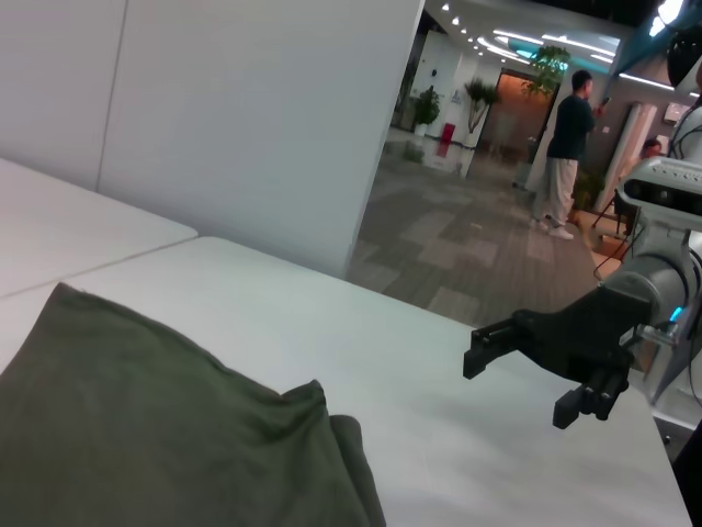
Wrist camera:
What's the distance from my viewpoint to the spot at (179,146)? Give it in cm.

93.2 cm.

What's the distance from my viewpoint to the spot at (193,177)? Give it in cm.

93.8 cm.

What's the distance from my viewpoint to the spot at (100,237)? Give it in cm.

78.4 cm.

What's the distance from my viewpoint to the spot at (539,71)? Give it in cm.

654.3 cm.

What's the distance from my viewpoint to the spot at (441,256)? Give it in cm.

400.9 cm.

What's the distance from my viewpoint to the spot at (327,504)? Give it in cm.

41.9 cm.

